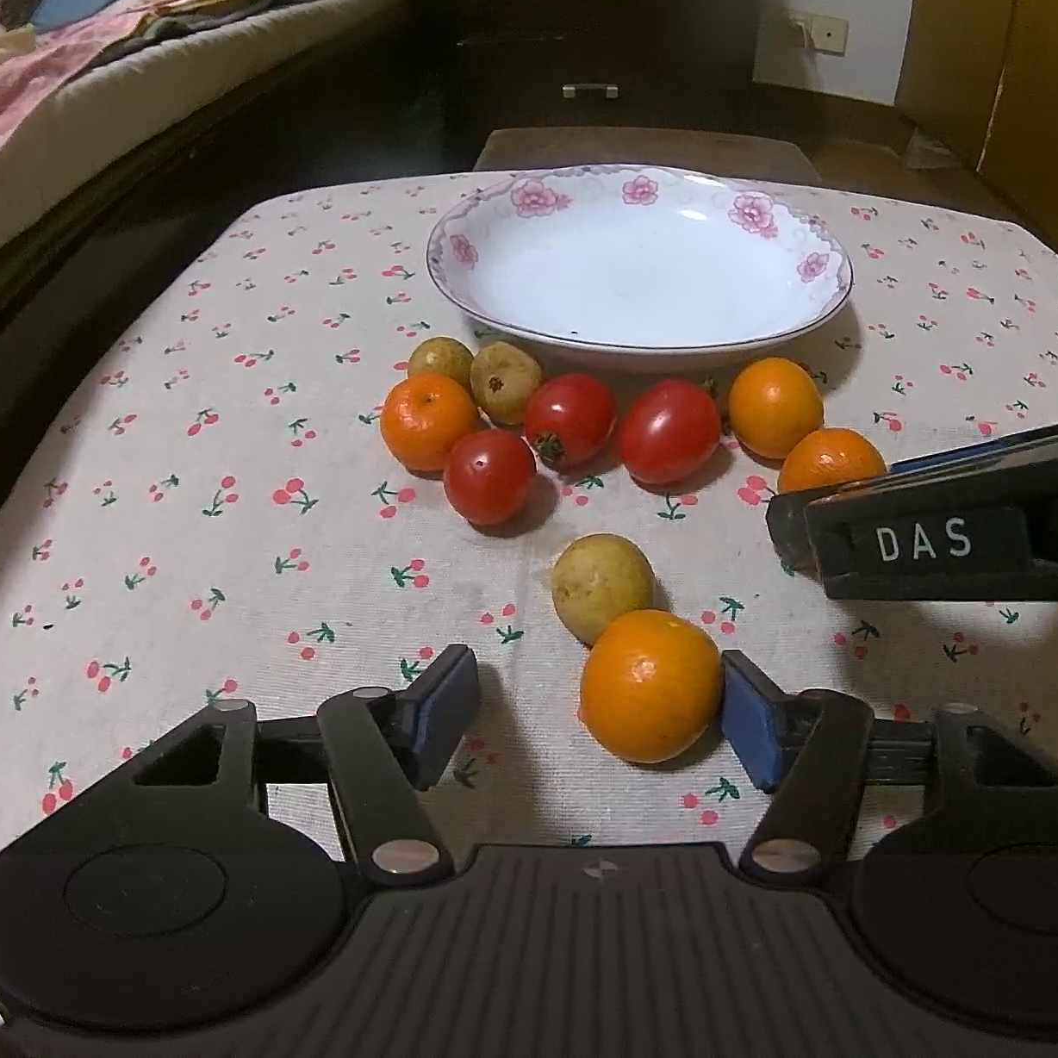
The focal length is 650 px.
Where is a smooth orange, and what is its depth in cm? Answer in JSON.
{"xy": [651, 675], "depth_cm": 13.3}
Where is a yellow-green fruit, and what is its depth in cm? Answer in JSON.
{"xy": [603, 577], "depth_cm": 16.2}
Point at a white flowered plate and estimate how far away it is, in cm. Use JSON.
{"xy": [623, 266], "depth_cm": 29.3}
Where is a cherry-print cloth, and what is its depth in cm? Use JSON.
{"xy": [211, 526], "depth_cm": 19.3}
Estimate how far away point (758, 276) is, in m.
0.29
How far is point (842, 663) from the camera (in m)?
0.17
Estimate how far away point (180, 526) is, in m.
0.19
